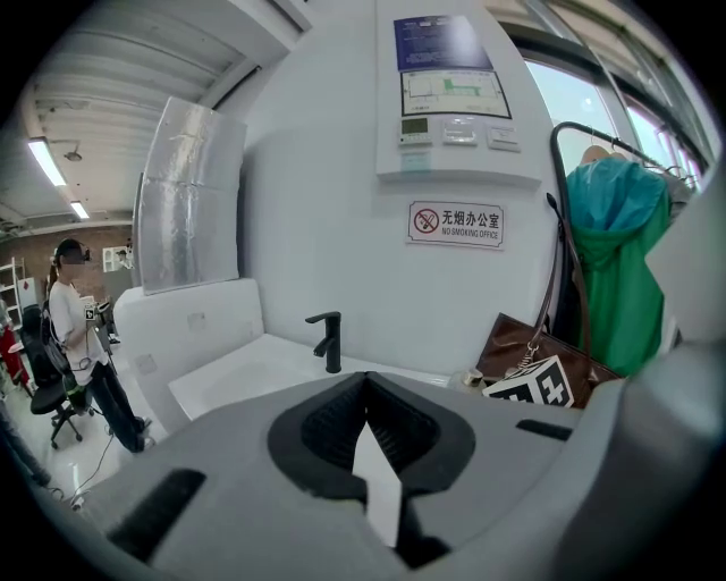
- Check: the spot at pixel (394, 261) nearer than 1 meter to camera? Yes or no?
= yes
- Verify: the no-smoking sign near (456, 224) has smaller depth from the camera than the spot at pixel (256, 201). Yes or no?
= yes
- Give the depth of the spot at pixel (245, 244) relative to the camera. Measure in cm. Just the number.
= 66.2
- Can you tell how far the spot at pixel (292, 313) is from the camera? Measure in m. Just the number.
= 0.611
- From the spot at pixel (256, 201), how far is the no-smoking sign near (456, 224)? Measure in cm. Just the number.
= 74.8
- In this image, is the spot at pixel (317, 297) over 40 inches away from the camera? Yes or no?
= no
